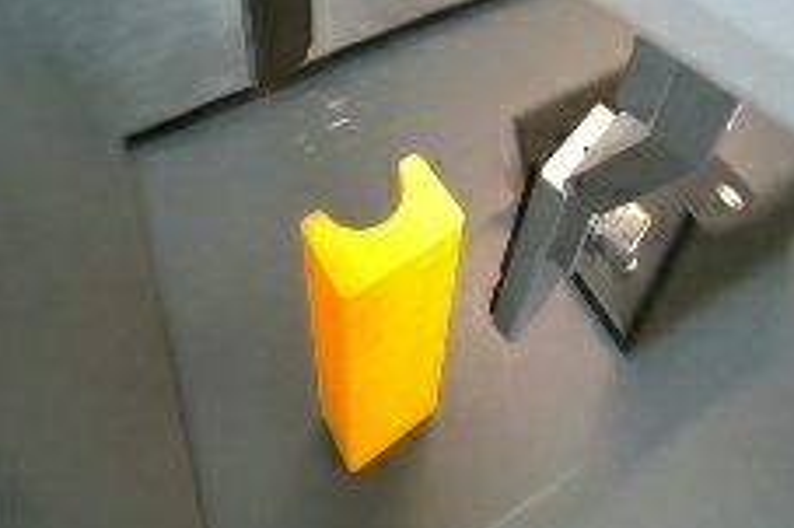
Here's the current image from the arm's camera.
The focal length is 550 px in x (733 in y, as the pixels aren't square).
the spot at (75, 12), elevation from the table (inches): 2
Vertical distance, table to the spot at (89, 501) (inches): 2
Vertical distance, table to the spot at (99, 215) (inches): 1
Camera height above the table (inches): 9
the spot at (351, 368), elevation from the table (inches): 3
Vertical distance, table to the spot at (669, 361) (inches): 0
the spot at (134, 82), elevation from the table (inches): 1
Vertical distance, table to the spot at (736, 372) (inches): 0
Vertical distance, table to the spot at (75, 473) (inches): 2
